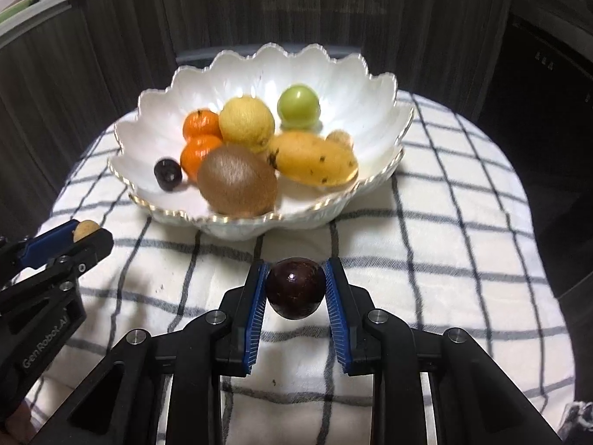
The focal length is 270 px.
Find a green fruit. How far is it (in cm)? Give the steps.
Location: (298, 106)
Endpoints: (277, 109), (320, 108)
Apparent span = √((320 − 277)² + (109 − 108)²) = 43 px
True span ≈ 4.5 cm
Distance from the camera = focal length × true span / apparent span = 270 × 4.5 / 43 = 28.3 cm
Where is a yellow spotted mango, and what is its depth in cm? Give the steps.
Location: (313, 157)
Endpoints: (267, 151), (358, 169)
Apparent span = √((358 − 267)² + (169 − 151)²) = 93 px
True span ≈ 7.5 cm
Distance from the camera = focal length × true span / apparent span = 270 × 7.5 / 93 = 21.8 cm
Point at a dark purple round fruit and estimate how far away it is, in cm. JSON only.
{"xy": [295, 290], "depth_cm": 10.5}
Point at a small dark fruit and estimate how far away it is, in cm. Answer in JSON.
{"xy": [168, 173], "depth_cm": 22.2}
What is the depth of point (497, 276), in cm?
17.5
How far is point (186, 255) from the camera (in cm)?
20.7
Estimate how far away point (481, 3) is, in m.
0.45
